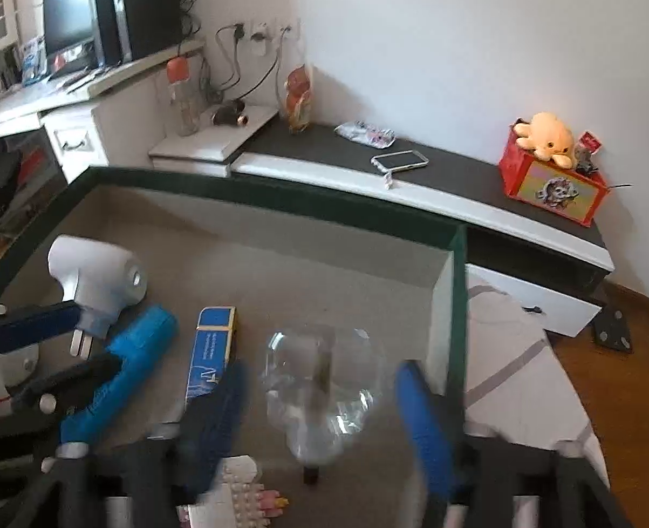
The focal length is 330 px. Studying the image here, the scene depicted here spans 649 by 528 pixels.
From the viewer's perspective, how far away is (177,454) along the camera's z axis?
64mm

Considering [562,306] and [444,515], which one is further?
[562,306]

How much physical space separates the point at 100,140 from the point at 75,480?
3.068ft

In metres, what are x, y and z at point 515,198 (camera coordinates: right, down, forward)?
(0.556, -0.198, 0.846)

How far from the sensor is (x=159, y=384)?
0.15 meters

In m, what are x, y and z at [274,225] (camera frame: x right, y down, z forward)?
(-0.031, -0.024, 0.204)

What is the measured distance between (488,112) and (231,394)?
108.6cm

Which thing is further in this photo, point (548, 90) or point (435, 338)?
point (548, 90)

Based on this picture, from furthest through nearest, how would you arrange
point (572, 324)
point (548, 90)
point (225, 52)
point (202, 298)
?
point (225, 52) > point (572, 324) > point (548, 90) > point (202, 298)

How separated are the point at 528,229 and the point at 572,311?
334mm

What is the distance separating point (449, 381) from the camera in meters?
0.12

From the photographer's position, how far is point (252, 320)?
18.5 centimetres

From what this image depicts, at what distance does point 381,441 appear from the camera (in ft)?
0.46

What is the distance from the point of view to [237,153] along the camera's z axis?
2.979 ft

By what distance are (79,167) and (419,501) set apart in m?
1.13

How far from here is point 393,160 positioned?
0.91 metres

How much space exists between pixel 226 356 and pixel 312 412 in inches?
2.69

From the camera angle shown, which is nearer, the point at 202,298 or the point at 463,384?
the point at 463,384

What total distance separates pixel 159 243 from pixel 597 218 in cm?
137.1

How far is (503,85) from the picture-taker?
795 millimetres

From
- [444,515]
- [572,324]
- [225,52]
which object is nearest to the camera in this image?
[444,515]

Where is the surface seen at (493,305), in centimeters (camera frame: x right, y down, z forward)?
(11.3, 2.6, 20.1)

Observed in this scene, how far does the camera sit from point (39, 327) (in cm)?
11.3
